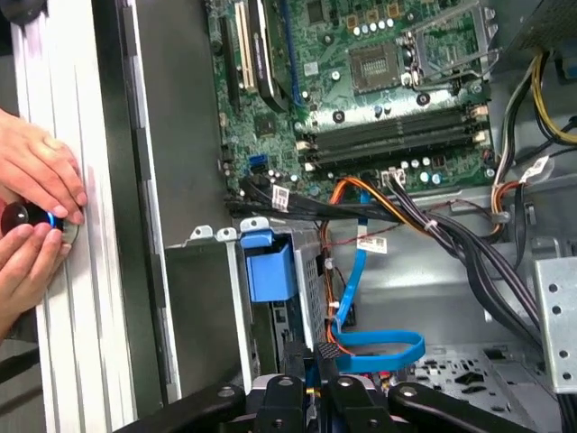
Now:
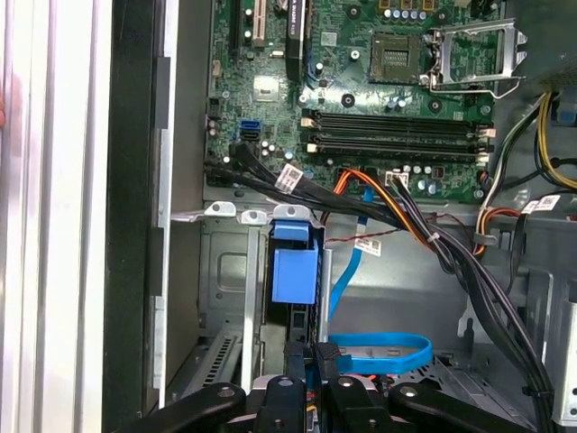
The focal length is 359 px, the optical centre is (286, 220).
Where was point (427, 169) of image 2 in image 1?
[426, 160]
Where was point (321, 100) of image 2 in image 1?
[314, 123]
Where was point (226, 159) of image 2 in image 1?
[242, 192]
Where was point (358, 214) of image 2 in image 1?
[355, 217]
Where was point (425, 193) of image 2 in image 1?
[431, 184]
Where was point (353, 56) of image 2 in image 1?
[335, 77]
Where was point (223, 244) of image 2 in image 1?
hidden
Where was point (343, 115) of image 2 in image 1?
[336, 131]
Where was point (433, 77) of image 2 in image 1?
[414, 73]
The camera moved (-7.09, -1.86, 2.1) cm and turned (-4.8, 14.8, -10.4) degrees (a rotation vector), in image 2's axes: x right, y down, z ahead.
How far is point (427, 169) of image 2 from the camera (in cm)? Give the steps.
Same point in image 1: (426, 160)
Lens distortion: small
With the camera's turn undone = (426, 160) rotated by (4.8, -14.8, 10.4) degrees = (339, 151)
Shift in x = 339 - 427 = -88 px
Pixels from centre = 339 - 286 = 53 px
Depth = (focal length · move right - pixels from centre · move ahead) / shift = (359 · (-7.09) - 53 · 2.1) / (-88) = (-2545.31 - 111.3) / (-88) = -2656.61 / (-88) = 30.2 cm
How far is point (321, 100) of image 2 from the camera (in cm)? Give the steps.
Same point in image 1: (314, 123)
Lens distortion: small
With the camera's turn undone = (314, 123) rotated by (4.8, -14.8, 10.4) degrees = (241, 87)
Shift in x = 241 - 321 = -80 px
Pixels from centre = 241 - 286 = -45 px
Depth = (focal length · move right - pixels from centre · move ahead) / shift = (359 · (-7.09) - (-45) · 2.1) / (-80) = (-2545.31 - (-94.5)) / (-80) = -2450.81 / (-80) = 30.6 cm
